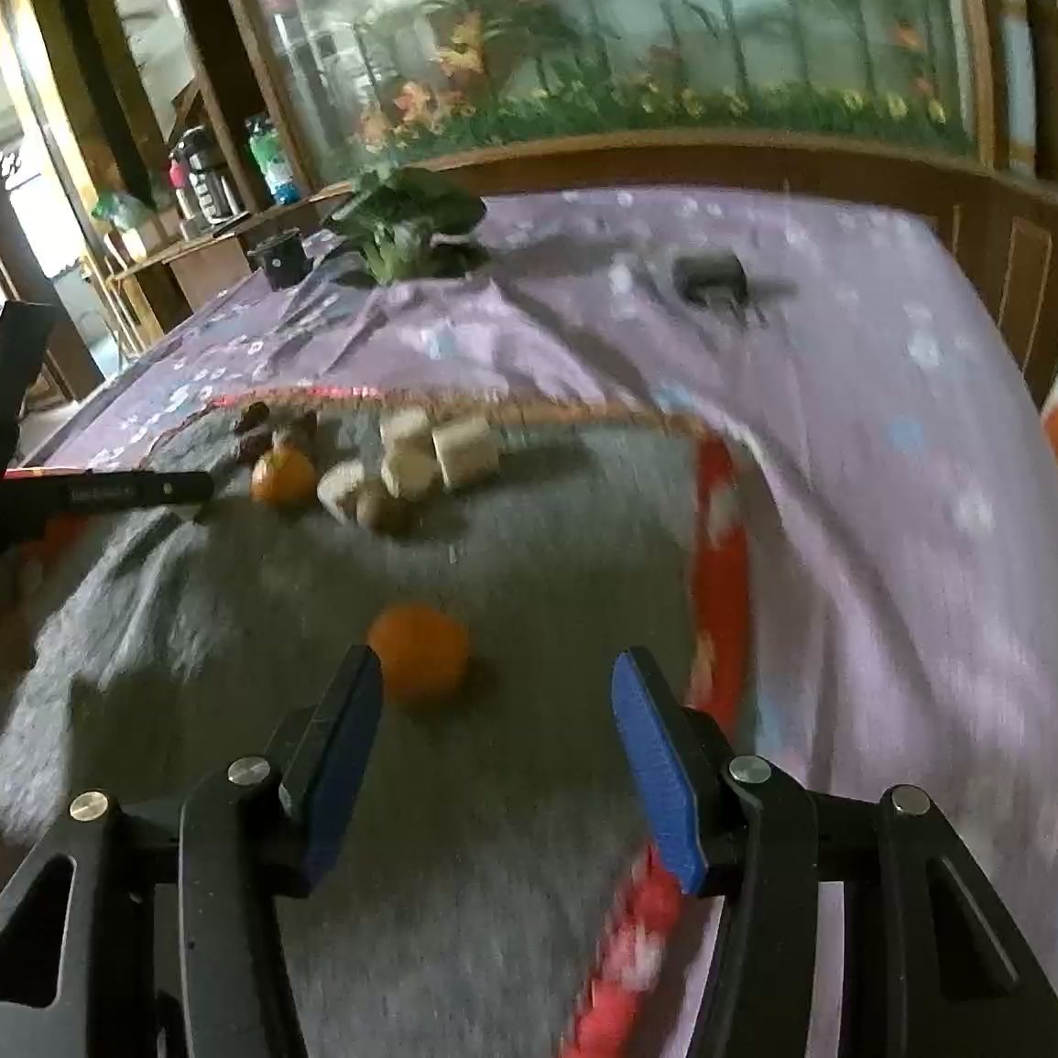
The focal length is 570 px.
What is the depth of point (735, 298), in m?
0.341
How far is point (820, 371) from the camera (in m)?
0.271
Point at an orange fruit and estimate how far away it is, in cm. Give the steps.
Location: (419, 646)
Edges: (417, 605), (417, 703)
Span in pixels = 703 - 605 = 98 px
Actual span ~ 3.2 cm
Depth = focal length * actual span / span in pixels = 570 * 3.2 / 98 = 18.6 cm
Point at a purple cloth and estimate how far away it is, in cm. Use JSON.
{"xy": [923, 621], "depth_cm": 15.7}
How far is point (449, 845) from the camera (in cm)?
14.9
